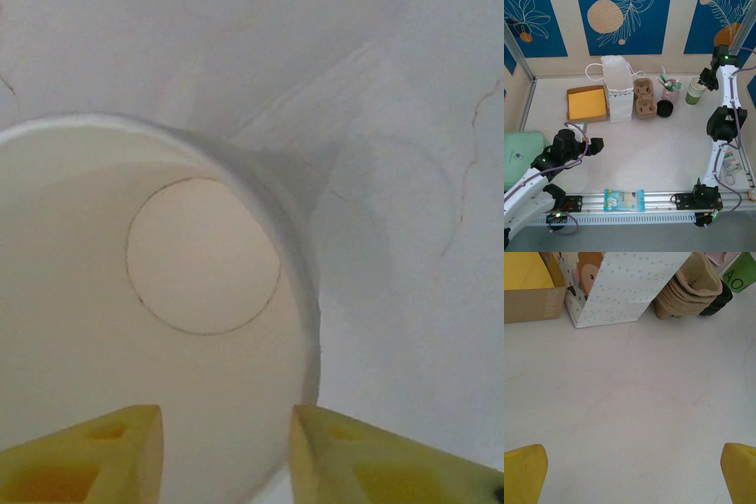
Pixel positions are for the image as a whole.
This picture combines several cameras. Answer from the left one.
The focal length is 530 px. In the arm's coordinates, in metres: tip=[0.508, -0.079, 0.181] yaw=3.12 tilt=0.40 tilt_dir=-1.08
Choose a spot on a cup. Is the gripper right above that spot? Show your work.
Cup: pixel (64, 325)
Going straight down, the gripper lands at: (295, 274)
Offset right in the image ≈ -0.060 m
Offset up in the image ≈ 0.001 m
Image right, in the arm's axes = (cos(yaw), sin(yaw)) = (cos(3.12), sin(3.12)) = (-1.000, 0.022)
Image up, in the arm's axes = (-sin(yaw), cos(yaw)) = (-0.022, -1.000)
Move = offset right × image right + offset up × image up = -0.060 × (-1.000, 0.022) + 0.001 × (-0.022, -1.000) = (0.060, -0.002) m
Target = tip + move = (0.508, -0.079) + (0.060, -0.002) = (0.568, -0.081) m
Length of the move = √(0.060² + (-0.002)²) = 0.060 m
Lined up (within 0.02 m)? 0.060 ≥ 0.02, so no
